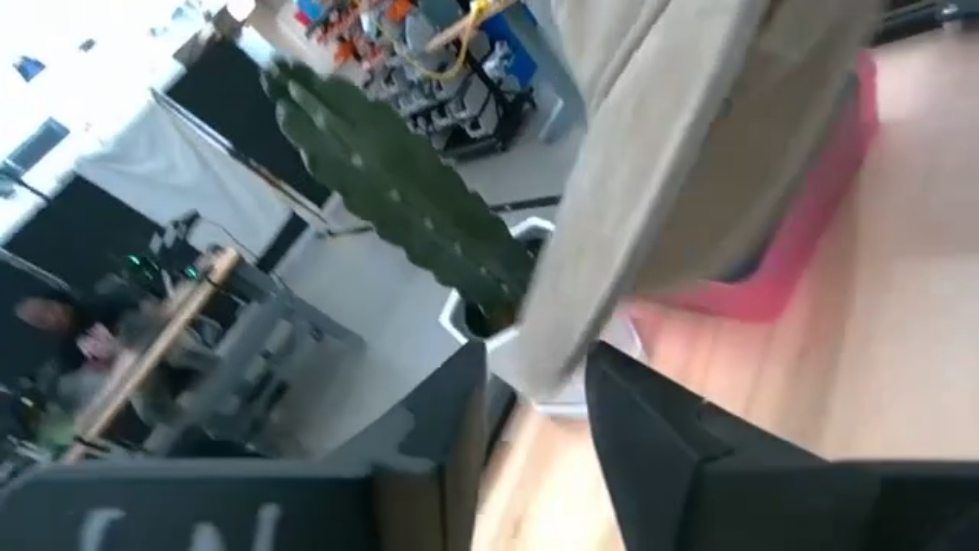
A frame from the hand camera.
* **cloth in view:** yes
